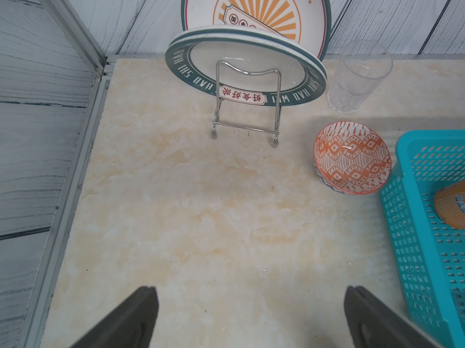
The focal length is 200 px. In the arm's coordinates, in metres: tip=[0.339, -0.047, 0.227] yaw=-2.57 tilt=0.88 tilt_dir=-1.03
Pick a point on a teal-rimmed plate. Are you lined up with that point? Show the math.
Teal-rimmed plate: pixel (186, 69)
Going straight down, the gripper lands at: (239, 278)
Offset right in the image ≈ -0.076 m
Offset up in the image ≈ 0.243 m
Image right, in the arm's axes = (cos(yaw), sin(yaw)) = (cos(-2.57), sin(-2.57)) = (-0.841, -0.541)
Image up, in the arm's axes = (-sin(yaw), cos(yaw)) = (0.541, -0.841)
Move = offset right × image right + offset up × image up = -0.076 × (-0.841, -0.541) + 0.243 × (0.541, -0.841) = (0.195, -0.163) m
Goal = tip + move = (0.339, -0.047) + (0.195, -0.163) = (0.534, -0.210) m
Length of the move = √(0.195² + (-0.163)²) = 0.254 m
Lined up (within 0.02 m)? 0.254 ≥ 0.02, so no
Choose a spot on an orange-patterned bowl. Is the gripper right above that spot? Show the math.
Orange-patterned bowl: pixel (351, 157)
Going straight down, the gripper lands at: (239, 278)
Offset right in the image ≈ 0.190 m
Offset up in the image ≈ 0.176 m
Image right, in the arm's axes = (cos(yaw), sin(yaw)) = (cos(-2.57), sin(-2.57)) = (-0.841, -0.541)
Image up, in the arm's axes = (-sin(yaw), cos(yaw)) = (0.541, -0.841)
Move = offset right × image right + offset up × image up = 0.190 × (-0.841, -0.541) + 0.176 × (0.541, -0.841) = (-0.065, -0.251) m
Goal = tip + move = (0.339, -0.047) + (-0.065, -0.251) = (0.274, -0.298) m
Length of the move = √((-0.065)² + (-0.251)²) = 0.259 m
Lined up (within 0.02 m)? 0.259 ≥ 0.02, so no
